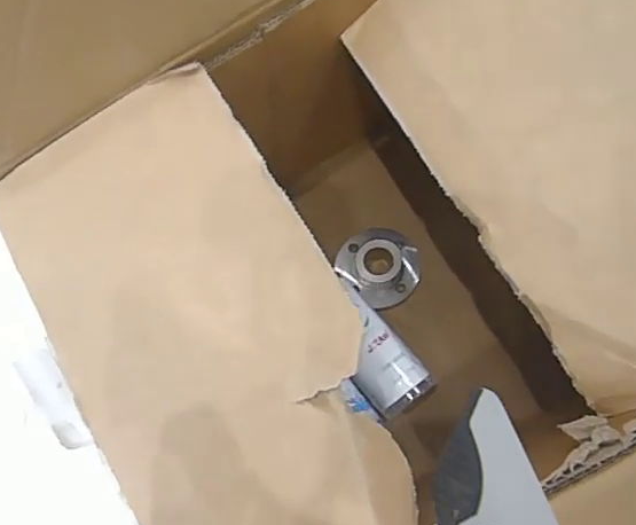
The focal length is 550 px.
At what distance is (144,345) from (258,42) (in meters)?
0.15

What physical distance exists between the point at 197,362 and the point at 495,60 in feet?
0.62

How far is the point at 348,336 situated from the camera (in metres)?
0.22

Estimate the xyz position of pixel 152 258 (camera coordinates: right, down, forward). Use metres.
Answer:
(-0.071, -0.003, 0.236)

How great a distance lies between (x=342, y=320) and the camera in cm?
22.1

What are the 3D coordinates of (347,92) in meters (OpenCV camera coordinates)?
(0.016, -0.099, 0.357)

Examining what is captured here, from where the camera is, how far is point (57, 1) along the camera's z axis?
0.753ft

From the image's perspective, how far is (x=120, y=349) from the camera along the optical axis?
8.76 inches

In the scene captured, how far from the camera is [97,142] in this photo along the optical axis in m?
0.25

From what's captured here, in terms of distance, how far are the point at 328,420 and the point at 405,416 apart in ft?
0.57

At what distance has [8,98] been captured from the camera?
0.774 ft

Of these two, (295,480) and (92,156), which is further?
(92,156)

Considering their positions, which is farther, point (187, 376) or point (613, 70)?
point (613, 70)

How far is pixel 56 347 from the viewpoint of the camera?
223 millimetres

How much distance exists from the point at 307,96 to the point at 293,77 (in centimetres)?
2.5

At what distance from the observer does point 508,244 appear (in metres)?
0.27

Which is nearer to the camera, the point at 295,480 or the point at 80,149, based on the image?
the point at 295,480

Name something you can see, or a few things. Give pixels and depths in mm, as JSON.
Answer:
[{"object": "bottle", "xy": [391, 361], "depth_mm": 357}]
